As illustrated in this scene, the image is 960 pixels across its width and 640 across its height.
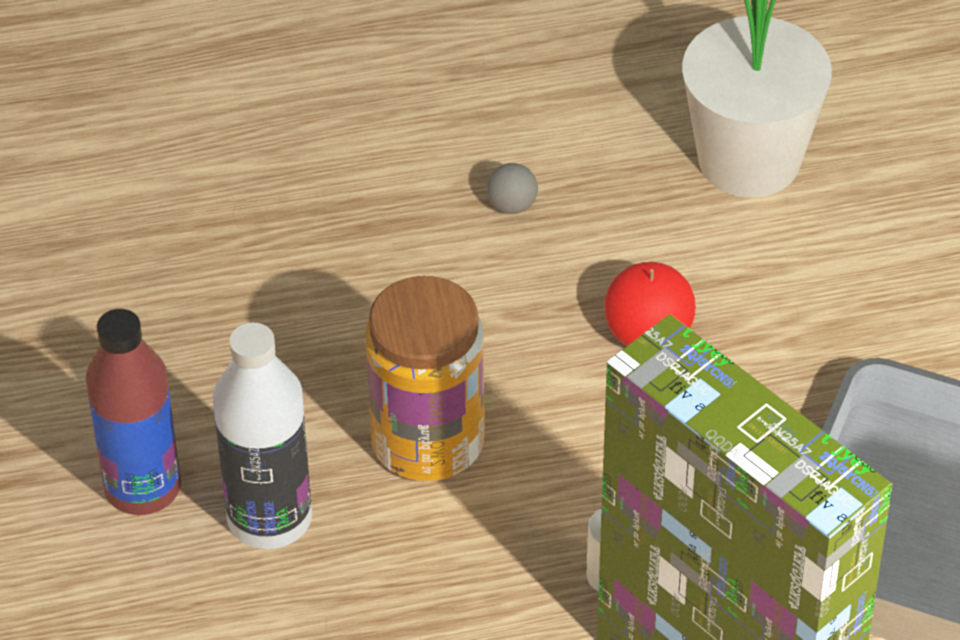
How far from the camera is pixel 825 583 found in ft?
6.33

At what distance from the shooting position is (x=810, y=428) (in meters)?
1.94

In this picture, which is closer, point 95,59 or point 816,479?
point 816,479

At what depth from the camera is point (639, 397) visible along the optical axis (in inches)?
77.63

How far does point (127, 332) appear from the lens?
7.104 feet

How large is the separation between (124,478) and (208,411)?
116 millimetres

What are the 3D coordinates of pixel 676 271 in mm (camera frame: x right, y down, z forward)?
(146, -36, 2363)

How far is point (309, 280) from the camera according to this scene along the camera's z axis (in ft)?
7.98

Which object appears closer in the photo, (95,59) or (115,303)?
(115,303)

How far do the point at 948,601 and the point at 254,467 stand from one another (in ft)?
1.63

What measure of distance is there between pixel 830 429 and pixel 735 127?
10.36 inches

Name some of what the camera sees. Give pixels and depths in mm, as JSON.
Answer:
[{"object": "ball", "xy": [512, 188], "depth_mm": 2444}]

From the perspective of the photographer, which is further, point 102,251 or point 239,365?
point 102,251

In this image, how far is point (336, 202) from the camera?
248.3 centimetres

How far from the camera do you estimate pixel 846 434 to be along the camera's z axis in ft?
7.64

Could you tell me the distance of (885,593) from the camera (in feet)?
7.17

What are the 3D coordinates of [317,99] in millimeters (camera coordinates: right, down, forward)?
(-131, -177, 2554)

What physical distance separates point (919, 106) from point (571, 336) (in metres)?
0.37
